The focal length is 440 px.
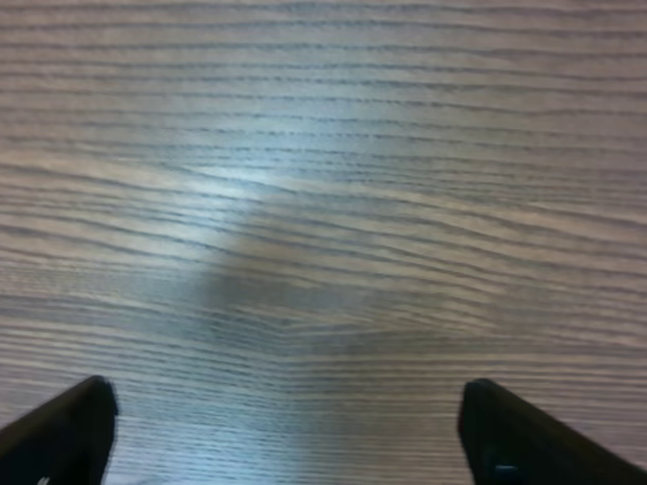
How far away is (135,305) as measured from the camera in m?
0.214

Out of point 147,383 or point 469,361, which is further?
point 469,361

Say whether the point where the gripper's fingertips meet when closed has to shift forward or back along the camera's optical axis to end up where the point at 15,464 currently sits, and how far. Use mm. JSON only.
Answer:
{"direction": "back", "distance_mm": 37}

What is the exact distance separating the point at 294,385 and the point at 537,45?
0.708 ft

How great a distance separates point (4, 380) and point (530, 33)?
322 mm

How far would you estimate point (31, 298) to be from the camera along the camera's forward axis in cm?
20.7

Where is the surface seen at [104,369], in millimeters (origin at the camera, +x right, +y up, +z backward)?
(-112, -65, -214)

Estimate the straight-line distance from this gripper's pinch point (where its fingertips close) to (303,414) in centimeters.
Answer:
14.6

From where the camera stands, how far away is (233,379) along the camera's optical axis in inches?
8.79

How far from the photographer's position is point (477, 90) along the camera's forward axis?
0.230 metres

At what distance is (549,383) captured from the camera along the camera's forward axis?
9.69 inches

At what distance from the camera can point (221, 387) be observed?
22.3 cm

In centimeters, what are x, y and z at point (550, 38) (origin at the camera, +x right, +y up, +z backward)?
(11.6, 10.5, -23.3)

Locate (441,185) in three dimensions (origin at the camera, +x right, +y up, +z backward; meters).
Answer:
(0.060, 0.029, -0.231)

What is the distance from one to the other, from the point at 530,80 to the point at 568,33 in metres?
0.031

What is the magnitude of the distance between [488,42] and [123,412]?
26.7cm

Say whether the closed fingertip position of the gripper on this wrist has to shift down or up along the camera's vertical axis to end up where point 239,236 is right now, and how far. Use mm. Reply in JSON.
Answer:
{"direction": "up", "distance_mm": 38}

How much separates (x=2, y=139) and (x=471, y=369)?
0.875ft

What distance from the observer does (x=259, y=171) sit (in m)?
0.218

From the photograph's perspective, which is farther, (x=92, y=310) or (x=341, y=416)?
(x=341, y=416)

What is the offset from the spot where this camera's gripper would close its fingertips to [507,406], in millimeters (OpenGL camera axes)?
(41, 5, 15)

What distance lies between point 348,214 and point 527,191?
9.5 cm

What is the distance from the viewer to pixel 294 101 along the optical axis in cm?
21.8

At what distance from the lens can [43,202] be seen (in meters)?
0.205

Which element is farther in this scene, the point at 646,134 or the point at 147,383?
the point at 646,134
